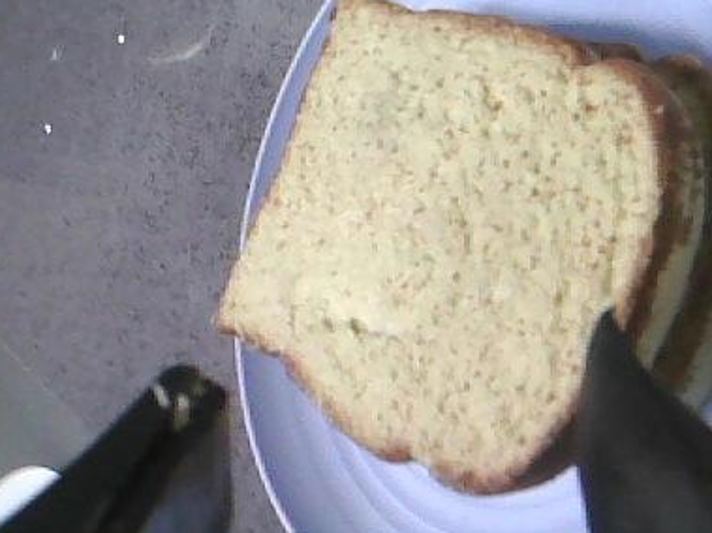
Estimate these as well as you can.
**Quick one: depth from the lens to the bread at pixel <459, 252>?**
The depth is 22.3 centimeters.

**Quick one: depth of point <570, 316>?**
The depth is 19.6 centimeters.

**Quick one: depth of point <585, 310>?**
The depth is 19.3 centimeters.

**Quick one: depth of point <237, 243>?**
The depth is 42.2 centimeters.

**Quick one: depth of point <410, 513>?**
The depth is 30.5 centimeters.

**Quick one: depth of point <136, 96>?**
The depth is 55.0 centimeters.

